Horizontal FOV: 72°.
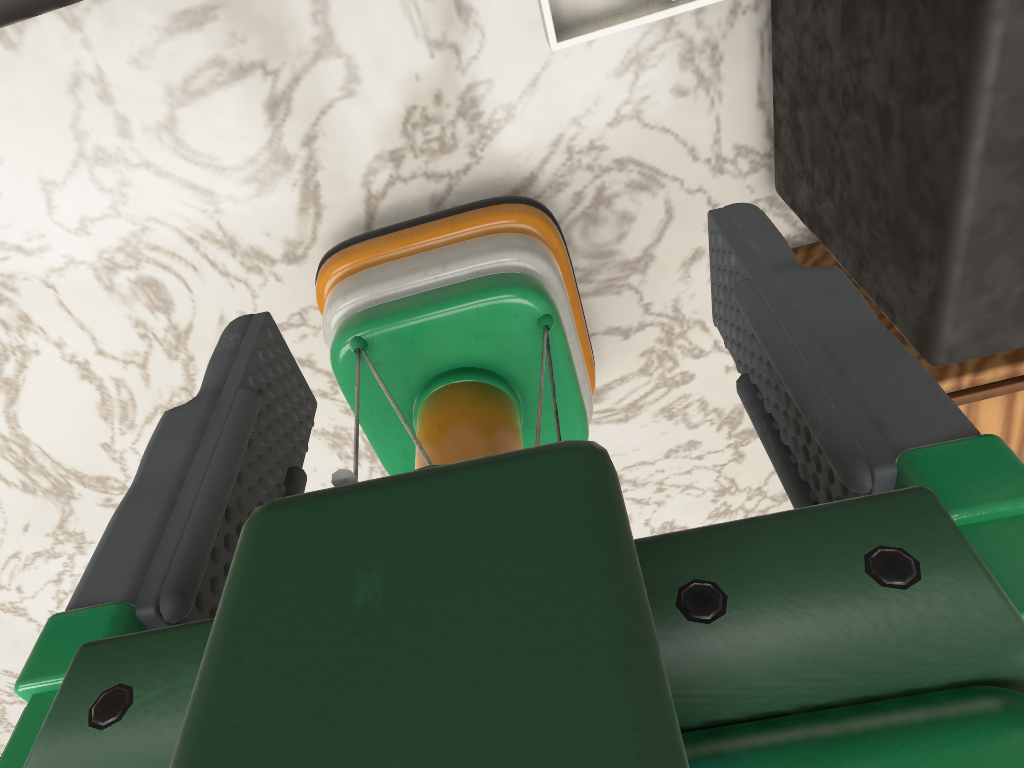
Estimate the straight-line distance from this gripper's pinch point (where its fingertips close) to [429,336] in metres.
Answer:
0.944

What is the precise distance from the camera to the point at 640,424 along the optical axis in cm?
166.0

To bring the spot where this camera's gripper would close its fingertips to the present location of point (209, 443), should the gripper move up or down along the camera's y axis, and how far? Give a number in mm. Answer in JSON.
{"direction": "down", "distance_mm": 26}

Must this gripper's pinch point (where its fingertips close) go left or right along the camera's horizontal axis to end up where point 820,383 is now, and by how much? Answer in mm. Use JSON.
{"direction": "right", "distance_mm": 47}

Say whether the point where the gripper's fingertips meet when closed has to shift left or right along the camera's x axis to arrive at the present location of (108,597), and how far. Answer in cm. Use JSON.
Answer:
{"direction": "left", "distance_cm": 5.2}

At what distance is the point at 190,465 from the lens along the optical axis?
117mm

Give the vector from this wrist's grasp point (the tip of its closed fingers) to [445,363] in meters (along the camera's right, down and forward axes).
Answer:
(-0.103, -0.017, 0.969)

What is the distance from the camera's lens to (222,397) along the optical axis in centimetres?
13.0

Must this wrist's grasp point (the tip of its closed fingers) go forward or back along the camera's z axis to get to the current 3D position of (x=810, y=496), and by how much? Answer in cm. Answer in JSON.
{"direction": "back", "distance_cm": 4.5}

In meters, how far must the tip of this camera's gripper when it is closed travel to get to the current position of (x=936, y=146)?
0.780

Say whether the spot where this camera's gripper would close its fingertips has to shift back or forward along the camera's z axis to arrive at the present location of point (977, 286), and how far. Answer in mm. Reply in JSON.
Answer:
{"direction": "forward", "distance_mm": 646}

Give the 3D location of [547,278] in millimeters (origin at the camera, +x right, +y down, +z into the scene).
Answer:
(57, -170, 1129)

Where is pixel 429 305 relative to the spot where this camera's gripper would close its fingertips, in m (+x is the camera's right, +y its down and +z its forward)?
(-0.123, -0.104, 0.915)

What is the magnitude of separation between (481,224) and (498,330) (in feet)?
0.638

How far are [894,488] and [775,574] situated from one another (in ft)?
0.102

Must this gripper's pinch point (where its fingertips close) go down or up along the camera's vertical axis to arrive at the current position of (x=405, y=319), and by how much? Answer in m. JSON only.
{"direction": "up", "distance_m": 0.083}

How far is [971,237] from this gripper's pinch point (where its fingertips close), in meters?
0.798

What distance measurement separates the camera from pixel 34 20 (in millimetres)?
1042

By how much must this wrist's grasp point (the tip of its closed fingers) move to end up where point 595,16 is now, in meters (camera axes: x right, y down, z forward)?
(0.048, -0.183, 0.221)

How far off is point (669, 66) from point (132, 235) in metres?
0.983
